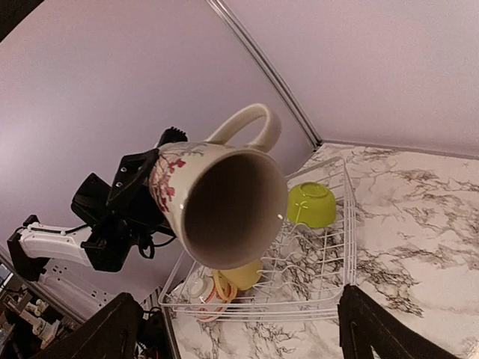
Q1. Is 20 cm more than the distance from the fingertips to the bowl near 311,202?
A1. no

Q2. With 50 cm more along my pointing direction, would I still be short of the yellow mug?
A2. no

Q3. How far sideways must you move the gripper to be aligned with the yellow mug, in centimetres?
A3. right: 1.8 cm

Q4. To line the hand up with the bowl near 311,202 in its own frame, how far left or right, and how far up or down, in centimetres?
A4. right: 14.7 cm / down: 15.8 cm

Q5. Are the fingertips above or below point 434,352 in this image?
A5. above

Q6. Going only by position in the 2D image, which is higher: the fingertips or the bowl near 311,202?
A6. the bowl near 311,202

